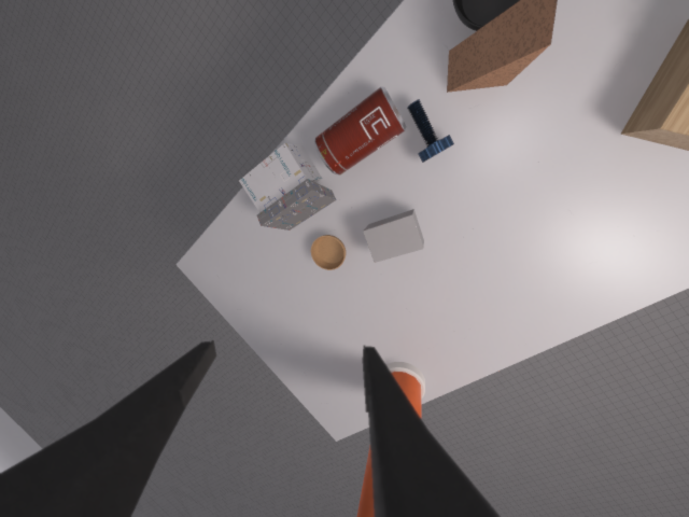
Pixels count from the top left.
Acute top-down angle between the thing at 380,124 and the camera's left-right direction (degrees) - 33°
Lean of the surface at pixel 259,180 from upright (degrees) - 90°
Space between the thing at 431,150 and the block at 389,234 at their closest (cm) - 7.1 cm
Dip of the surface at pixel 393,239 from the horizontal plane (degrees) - 0°
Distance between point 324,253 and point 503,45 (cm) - 37.3 cm
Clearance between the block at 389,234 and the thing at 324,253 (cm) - 5.1 cm
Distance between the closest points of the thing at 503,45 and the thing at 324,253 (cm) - 27.0 cm
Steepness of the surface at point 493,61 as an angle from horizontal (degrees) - 63°
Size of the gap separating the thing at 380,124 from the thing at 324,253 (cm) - 10.4 cm
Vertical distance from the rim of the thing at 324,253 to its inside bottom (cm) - 1.9 cm
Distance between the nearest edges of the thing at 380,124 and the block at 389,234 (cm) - 9.2 cm
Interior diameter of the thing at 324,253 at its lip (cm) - 6.1 cm
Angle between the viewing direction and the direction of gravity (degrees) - 24°
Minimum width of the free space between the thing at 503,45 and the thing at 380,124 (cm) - 6.8 cm
